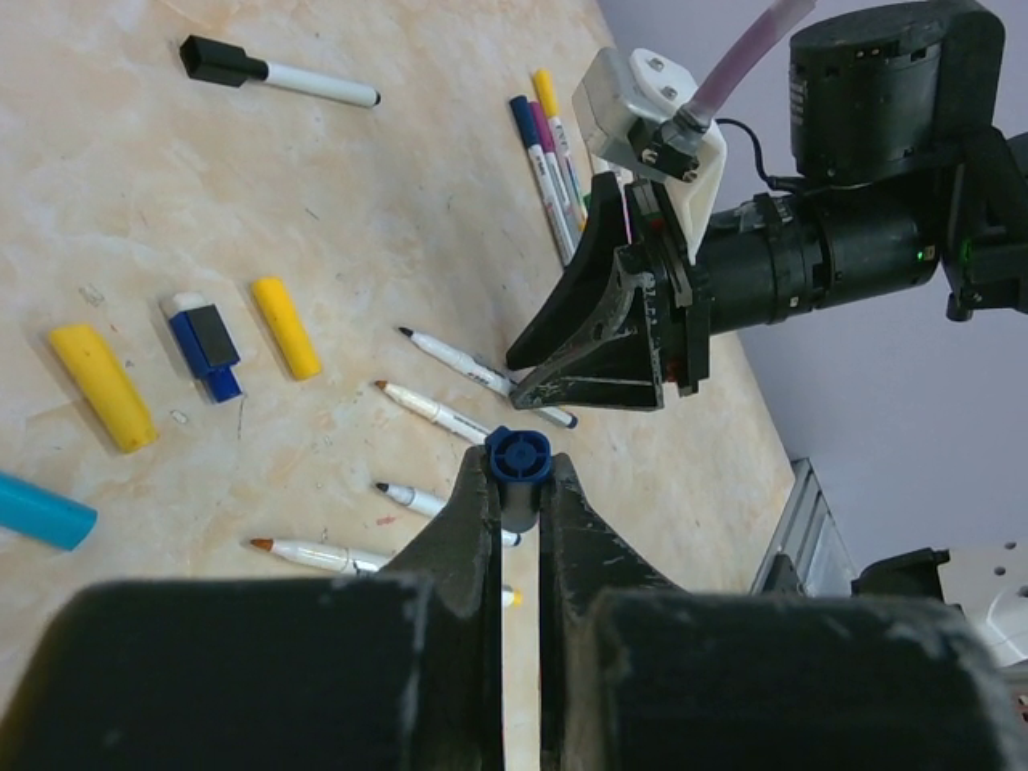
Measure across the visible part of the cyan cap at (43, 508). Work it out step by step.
Physical span ≈ 1.2 cm
Edges: (32, 536), (50, 492)
Span in pixels = sqrt((50 - 32)^2 + (536 - 492)^2) = 48 px
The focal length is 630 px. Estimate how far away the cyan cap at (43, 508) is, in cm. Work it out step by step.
Distance = focal length * physical span / span in pixels = 630 * 1.2 / 48 = 15.8 cm
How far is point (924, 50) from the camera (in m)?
0.22
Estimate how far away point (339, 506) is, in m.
0.25
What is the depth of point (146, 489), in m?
0.20
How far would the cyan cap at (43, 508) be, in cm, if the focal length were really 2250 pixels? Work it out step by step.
Distance = focal length * physical span / span in pixels = 2250 * 1.2 / 48 = 56.2 cm
